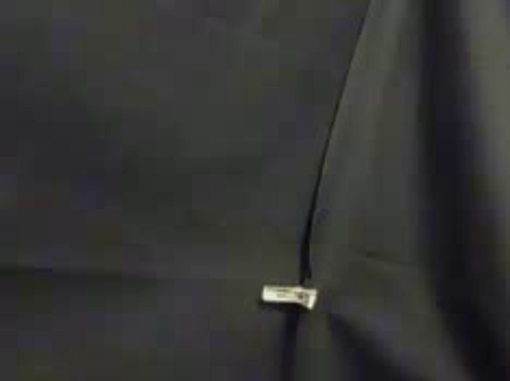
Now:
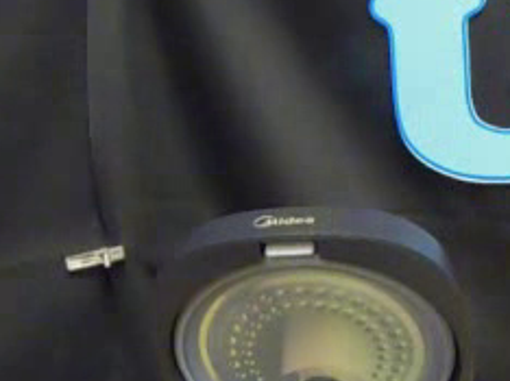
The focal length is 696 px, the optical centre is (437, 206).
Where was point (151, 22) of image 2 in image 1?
[419, 79]
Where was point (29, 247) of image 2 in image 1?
[232, 264]
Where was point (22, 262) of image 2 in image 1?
[220, 277]
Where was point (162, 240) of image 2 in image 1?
[358, 294]
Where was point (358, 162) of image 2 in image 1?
out of view
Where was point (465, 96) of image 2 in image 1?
out of view
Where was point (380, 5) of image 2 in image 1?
out of view
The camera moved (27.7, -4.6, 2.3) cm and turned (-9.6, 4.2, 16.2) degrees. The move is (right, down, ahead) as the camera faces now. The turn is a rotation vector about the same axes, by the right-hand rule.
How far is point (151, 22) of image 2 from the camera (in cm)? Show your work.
In image 1: (419, 79)
Lens distortion: too large to triangulate
Estimated depth ≈ 106.5 cm
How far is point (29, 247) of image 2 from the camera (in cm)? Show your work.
In image 1: (232, 264)
Lens distortion: too large to triangulate
Estimated depth ≈ 94.8 cm
